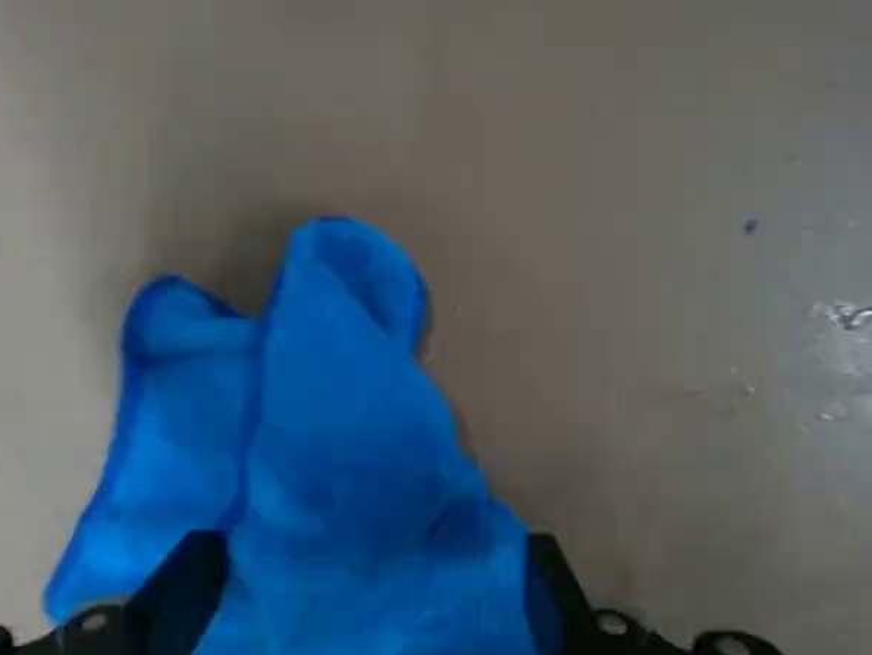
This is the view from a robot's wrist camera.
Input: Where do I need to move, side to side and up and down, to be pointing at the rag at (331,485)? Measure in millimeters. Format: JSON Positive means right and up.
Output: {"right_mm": -10, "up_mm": 21}
